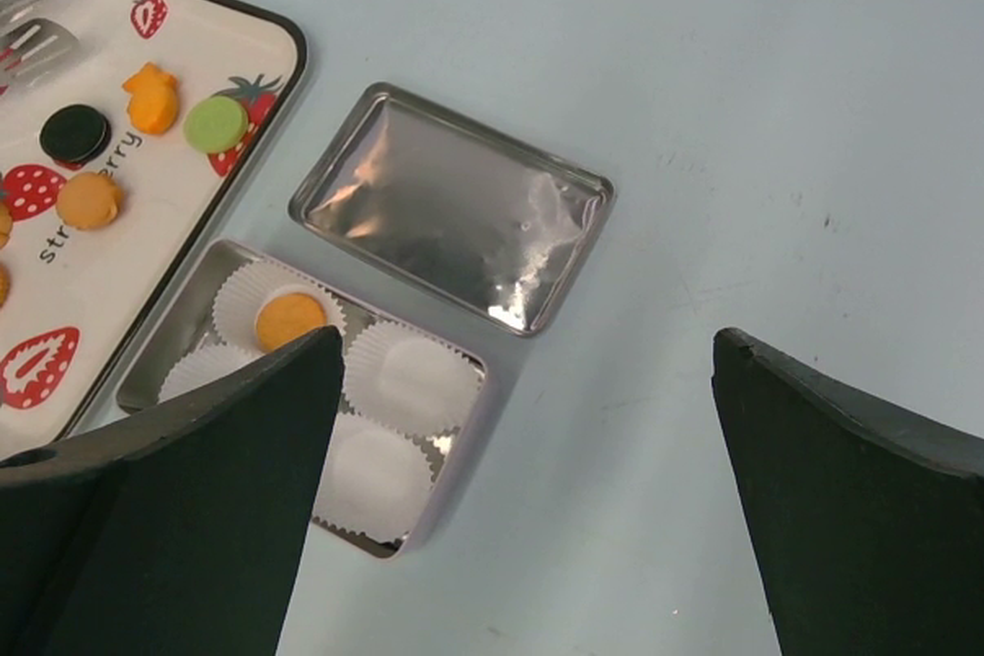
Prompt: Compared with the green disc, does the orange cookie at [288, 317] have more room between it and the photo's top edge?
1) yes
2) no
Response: 1)

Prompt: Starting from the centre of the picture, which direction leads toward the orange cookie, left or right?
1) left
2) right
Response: 1)

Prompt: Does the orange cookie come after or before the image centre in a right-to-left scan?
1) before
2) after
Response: 2)

